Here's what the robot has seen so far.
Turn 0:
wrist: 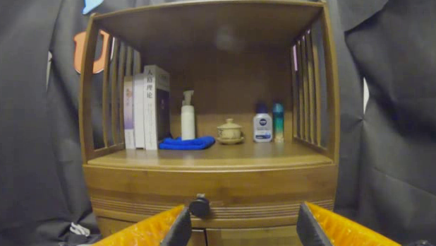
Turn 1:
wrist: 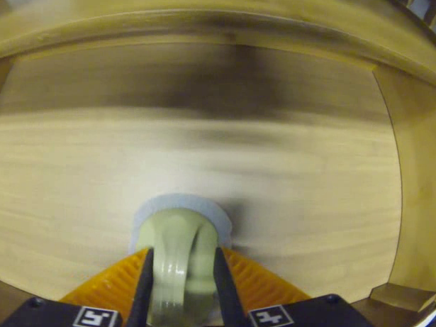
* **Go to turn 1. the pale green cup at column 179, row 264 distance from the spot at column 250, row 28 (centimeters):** 14.5
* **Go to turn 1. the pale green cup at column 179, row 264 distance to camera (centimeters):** 11.2
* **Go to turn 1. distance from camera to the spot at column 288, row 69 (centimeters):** 21.1
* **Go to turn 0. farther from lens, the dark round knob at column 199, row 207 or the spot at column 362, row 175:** spot at column 362, row 175
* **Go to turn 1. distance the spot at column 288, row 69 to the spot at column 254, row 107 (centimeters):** 7.3
